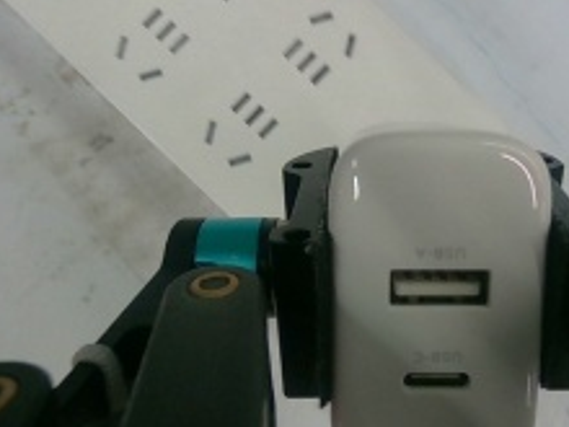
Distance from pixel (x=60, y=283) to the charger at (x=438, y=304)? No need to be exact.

18 cm.

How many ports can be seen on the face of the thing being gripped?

Two

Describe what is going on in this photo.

A dark gripper with a teal band is holding a glossy white charger by its sides. Behind it is a white power strip with groups of slots, lying on a pale surface with grey marks.

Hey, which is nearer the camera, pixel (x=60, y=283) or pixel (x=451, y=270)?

Pixel (x=451, y=270).

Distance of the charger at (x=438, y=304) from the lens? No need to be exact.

9 cm.

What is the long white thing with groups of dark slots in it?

A power strip

